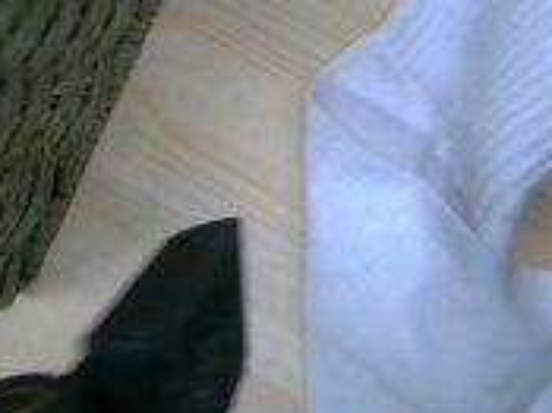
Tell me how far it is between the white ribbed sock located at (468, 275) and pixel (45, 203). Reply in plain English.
A string stretched from the white ribbed sock located at (468, 275) to pixel (45, 203) would measure 4.4 inches.
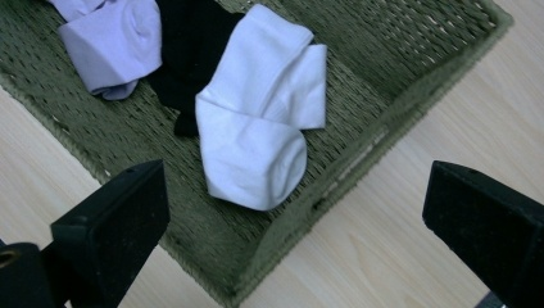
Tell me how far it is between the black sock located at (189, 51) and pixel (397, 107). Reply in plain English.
A string stretched from the black sock located at (189, 51) to pixel (397, 107) would measure 7.9 inches.
